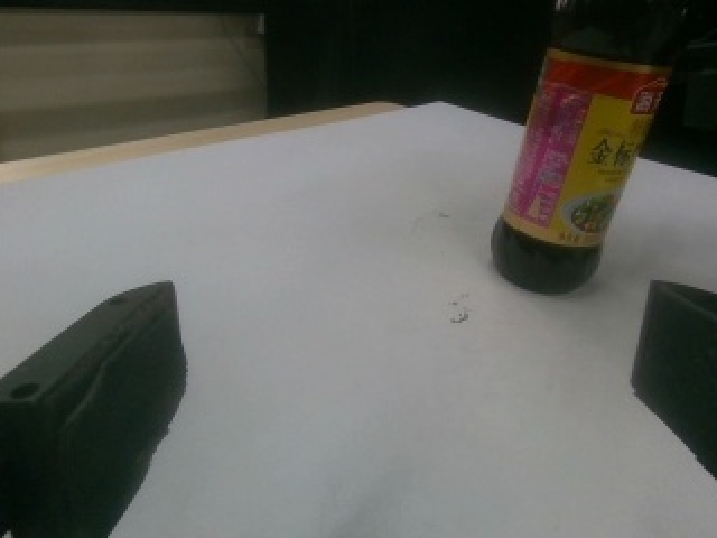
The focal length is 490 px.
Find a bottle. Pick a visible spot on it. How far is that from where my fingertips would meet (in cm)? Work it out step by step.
Where the fingertips would meet: pixel (400, 301), depth ≈ 11.4 cm
Bottle: pixel (617, 39), depth ≈ 22.2 cm
Ahead = object depth - fingertip depth = 22.2 - 11.4 = 10.8 cm
Right of the fingertips ≈ 10.9 cm
Down from the fingertips ≈ -11.3 cm
Distance = sqrt(ahead^2 + right^2 + down^2) = sqrt(10.8^2 + 10.9^2 + (-11.3)^2) = 19.1 cm
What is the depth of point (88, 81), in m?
1.38
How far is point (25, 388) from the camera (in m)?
0.06
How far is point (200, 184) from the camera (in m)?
0.37
